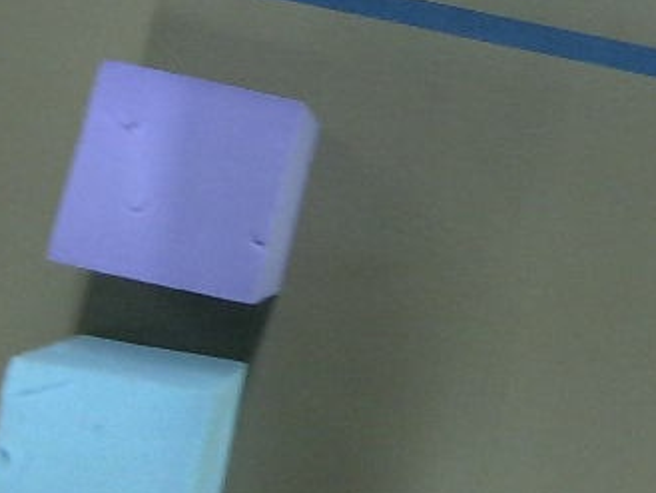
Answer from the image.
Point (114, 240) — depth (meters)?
It's about 0.269 m away.

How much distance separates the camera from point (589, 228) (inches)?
It's about 12.6 in away.

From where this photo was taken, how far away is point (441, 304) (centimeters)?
Somewhere near 32.4 cm.

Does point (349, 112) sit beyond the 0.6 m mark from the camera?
no

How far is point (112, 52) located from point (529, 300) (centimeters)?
My estimate is 17.2 cm.

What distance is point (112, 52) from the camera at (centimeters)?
Approximately 33.0 cm.

